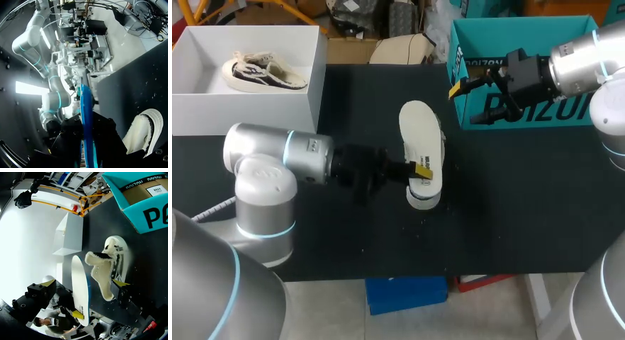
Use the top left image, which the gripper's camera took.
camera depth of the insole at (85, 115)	8 centimeters.
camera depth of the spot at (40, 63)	50 centimeters.
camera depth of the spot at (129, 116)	21 centimeters.
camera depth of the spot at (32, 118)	240 centimeters.
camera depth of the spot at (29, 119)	221 centimeters.
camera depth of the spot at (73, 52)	200 centimeters.
